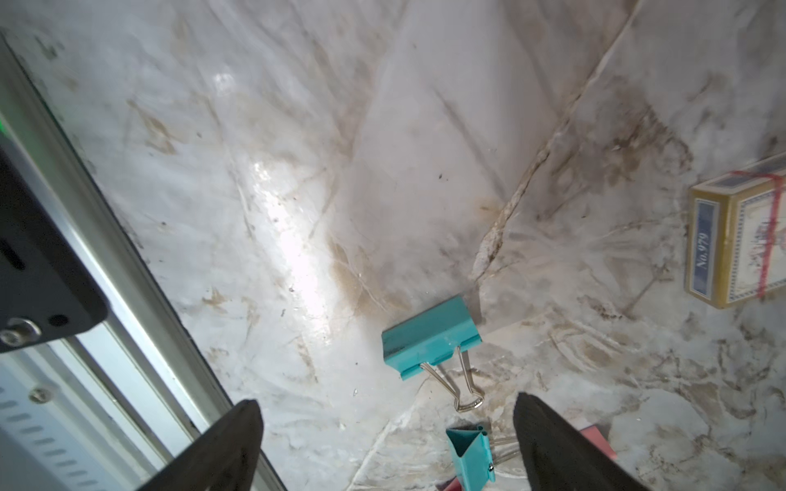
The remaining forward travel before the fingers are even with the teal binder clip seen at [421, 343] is 4.9 cm.
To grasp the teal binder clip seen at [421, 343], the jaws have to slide right.
